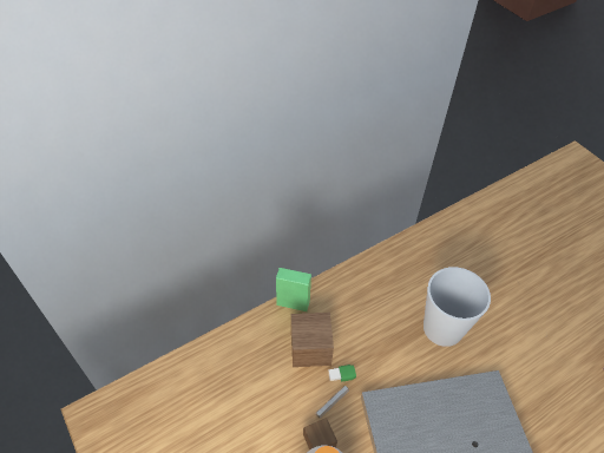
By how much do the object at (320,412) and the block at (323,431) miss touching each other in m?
0.01
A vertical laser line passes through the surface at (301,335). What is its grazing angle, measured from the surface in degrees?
90
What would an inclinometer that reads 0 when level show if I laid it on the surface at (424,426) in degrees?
0
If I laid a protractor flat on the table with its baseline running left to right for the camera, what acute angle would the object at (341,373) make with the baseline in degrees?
11
